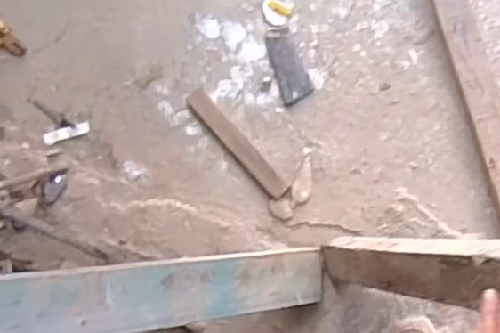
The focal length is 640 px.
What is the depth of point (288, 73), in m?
1.240
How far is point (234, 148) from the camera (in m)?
1.244
